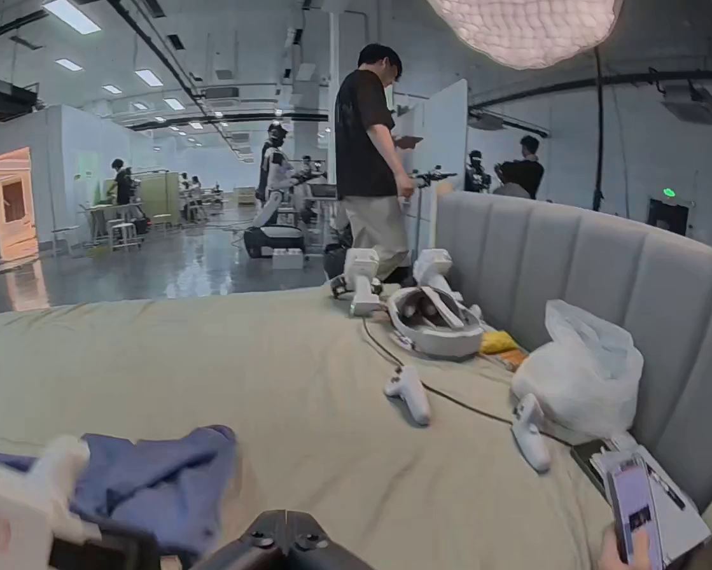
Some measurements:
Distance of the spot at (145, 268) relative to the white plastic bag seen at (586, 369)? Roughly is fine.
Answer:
4.26 metres.
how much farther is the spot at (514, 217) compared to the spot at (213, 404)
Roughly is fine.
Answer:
0.34 metres.
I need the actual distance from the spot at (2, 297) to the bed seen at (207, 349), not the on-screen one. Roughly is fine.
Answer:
4.13 metres.
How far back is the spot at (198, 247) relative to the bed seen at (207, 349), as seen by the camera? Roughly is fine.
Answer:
4.15 metres.
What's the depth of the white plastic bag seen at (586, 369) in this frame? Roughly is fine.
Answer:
0.54 metres.
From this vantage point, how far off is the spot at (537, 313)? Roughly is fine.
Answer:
0.79 metres.
